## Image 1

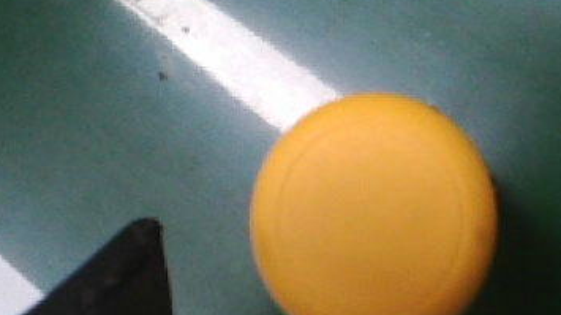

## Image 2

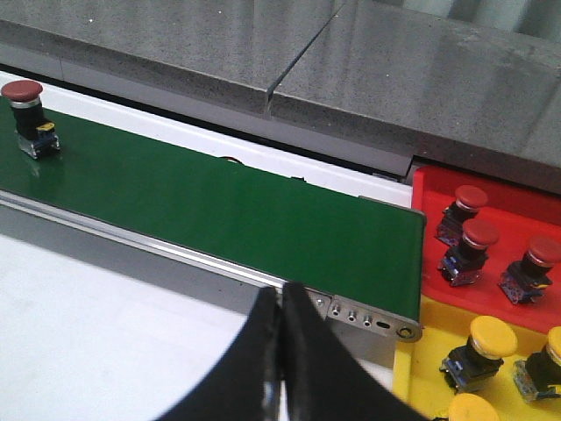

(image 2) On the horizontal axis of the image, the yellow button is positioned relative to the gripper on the right.
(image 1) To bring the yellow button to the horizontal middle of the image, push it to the left.
